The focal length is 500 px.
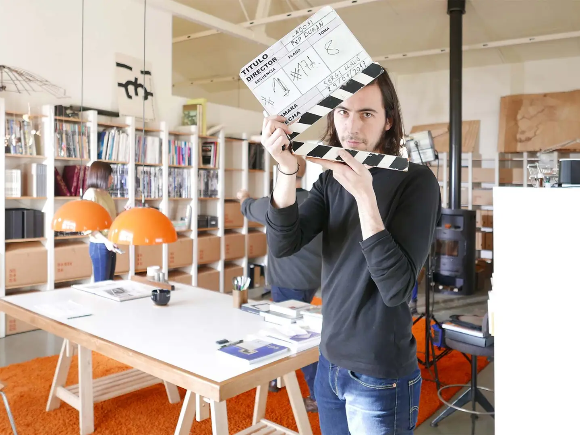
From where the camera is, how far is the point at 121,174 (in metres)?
5.70

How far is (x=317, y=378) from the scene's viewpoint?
1426mm

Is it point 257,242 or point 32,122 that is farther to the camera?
point 257,242

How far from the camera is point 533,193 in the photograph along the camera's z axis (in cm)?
211

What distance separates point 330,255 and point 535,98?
833cm

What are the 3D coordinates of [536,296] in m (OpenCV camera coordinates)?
(1.04, 0.33, 2.13)

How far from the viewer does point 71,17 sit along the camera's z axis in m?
5.43

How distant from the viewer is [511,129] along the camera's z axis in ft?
27.8

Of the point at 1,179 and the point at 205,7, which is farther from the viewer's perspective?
the point at 205,7

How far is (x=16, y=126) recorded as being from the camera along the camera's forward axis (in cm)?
482

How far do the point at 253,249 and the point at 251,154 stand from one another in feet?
4.62

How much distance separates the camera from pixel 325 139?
1.59m

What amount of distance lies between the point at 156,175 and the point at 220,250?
4.63 feet

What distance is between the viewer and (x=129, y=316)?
2.85m

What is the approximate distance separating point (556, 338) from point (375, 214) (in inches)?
55.2

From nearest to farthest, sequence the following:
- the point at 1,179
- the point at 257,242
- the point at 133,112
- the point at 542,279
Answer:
the point at 542,279 → the point at 1,179 → the point at 133,112 → the point at 257,242

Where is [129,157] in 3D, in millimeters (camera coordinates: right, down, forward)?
(-1853, -689, 5775)

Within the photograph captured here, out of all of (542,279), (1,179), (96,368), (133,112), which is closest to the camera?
(542,279)

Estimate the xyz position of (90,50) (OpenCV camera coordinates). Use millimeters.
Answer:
(-2230, -1857, 5587)

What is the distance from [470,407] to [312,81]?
3.01 meters

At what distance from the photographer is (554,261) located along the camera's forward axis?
6.83 ft

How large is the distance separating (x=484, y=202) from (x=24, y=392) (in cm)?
722

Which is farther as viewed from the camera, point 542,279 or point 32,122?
point 32,122
